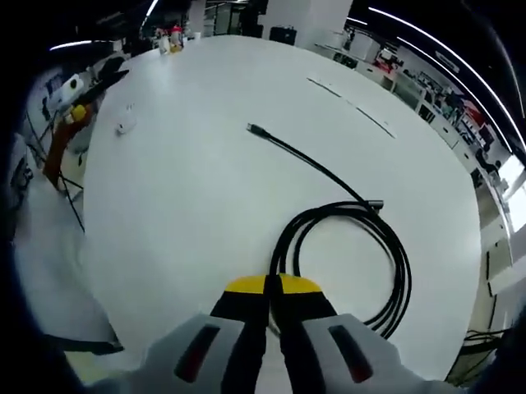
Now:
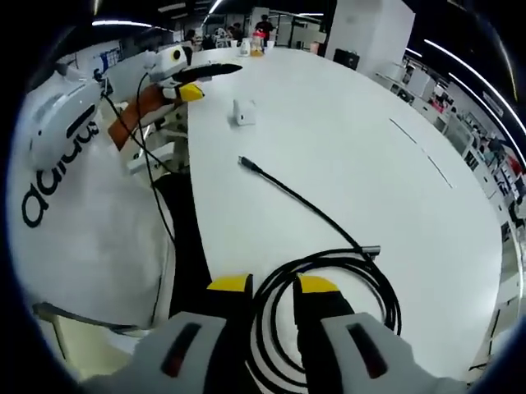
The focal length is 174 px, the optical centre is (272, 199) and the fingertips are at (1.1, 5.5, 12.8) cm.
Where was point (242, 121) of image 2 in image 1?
[122, 129]
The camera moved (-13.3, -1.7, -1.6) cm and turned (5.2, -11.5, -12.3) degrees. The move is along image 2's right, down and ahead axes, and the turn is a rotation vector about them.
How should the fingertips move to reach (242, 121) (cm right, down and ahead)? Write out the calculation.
In image 1: (122, 129)
Lens distortion: too large to triangulate
Estimated depth ≈ 27.2 cm
Right of the camera ≈ -5.2 cm
Down from the camera ≈ -13.5 cm
From the fingertips = (right, down, depth) - fingertips = (-5.2, -13.5, 27.2) - (1.1, 5.5, 12.8) = (-6.3, -19.0, 14.4) cm
Between the fingers? no
